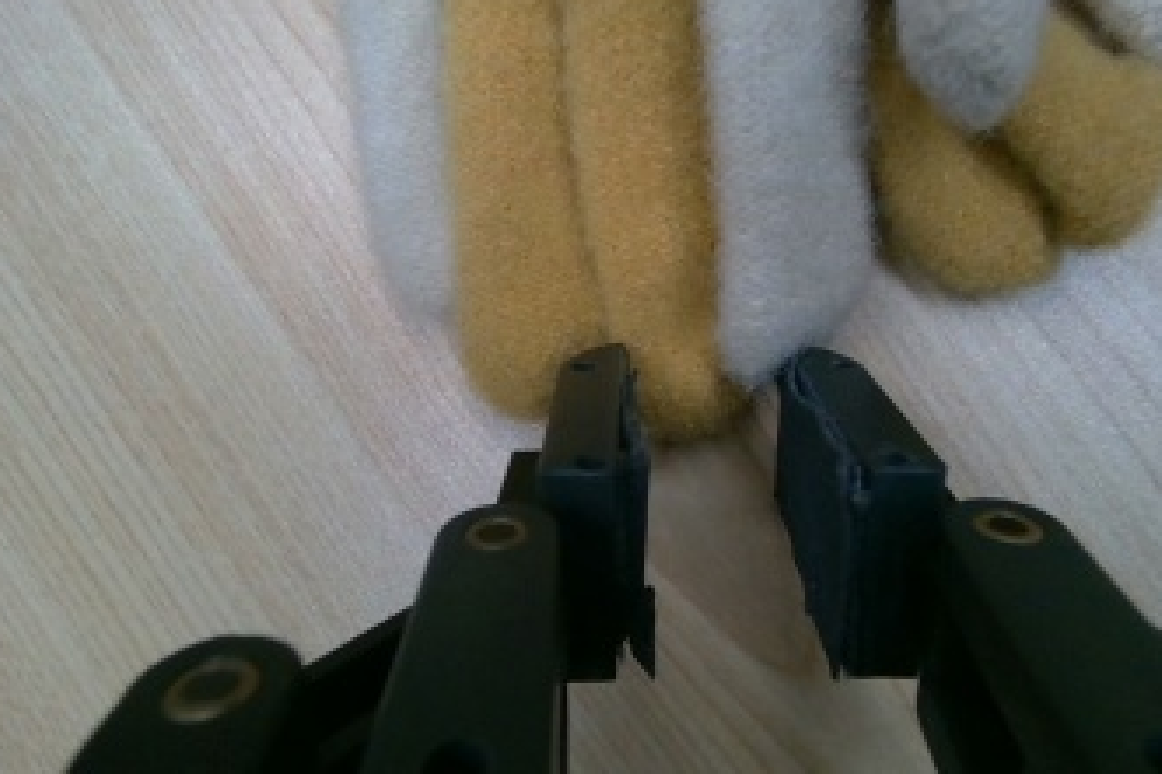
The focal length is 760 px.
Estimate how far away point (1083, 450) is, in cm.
10.7
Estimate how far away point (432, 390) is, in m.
0.114
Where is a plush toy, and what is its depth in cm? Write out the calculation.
Position in the image: (673, 110)
Opposite edges: (365, 187), (1160, 187)
Size in the image = 1160 - 365 = 795 px
Actual size ~ 10.7 cm
Depth = focal length * actual size / size in the image = 760 * 10.7 / 795 = 10.2 cm
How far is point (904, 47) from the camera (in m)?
0.090
